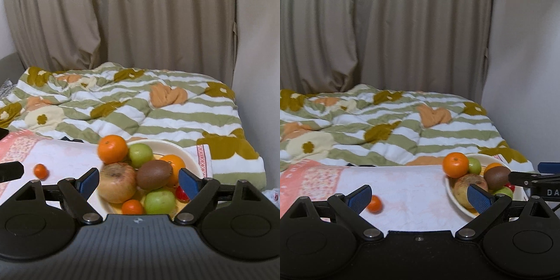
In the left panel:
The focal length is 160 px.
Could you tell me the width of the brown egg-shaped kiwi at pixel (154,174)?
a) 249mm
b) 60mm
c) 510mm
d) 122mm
b
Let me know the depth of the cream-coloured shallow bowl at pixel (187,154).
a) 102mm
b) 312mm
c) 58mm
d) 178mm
b
